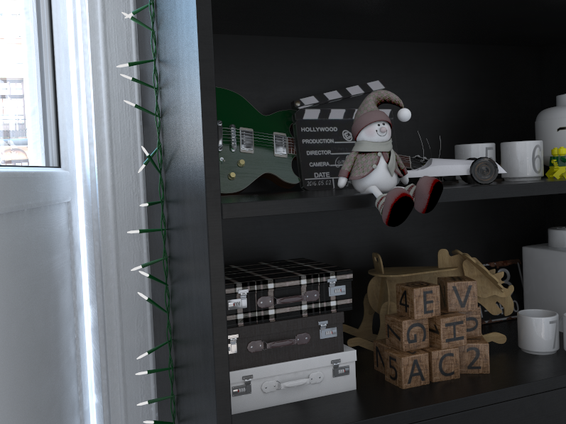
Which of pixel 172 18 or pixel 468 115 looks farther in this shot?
pixel 468 115

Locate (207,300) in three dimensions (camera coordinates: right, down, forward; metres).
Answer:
(-0.09, 0.11, 0.77)

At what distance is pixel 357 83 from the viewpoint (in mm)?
1216

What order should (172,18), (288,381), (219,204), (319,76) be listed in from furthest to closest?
1. (319,76)
2. (288,381)
3. (172,18)
4. (219,204)

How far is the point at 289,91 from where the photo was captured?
3.80ft

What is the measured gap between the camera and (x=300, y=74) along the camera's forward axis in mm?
1165

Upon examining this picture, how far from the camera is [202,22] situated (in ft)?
2.43

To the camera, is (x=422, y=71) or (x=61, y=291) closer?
(x=61, y=291)

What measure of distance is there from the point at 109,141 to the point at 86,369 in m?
0.45

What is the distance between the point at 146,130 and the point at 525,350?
0.76 metres

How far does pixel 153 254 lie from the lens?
1035mm

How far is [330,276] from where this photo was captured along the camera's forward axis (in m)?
0.95

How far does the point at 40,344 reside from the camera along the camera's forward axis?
3.10 ft

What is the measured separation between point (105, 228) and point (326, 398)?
1.50 feet

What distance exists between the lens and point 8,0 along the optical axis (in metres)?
0.89

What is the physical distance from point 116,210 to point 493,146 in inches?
25.7

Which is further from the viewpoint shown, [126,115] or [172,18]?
[126,115]

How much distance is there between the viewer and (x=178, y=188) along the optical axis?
86 cm

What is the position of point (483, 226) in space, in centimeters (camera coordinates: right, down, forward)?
(43, 3, 136)

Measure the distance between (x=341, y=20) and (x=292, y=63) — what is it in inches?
5.6

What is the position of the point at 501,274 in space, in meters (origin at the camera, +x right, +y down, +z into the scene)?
(0.40, 0.12, 1.18)

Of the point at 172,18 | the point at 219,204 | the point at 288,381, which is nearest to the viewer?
the point at 219,204

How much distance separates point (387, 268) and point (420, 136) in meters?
0.28
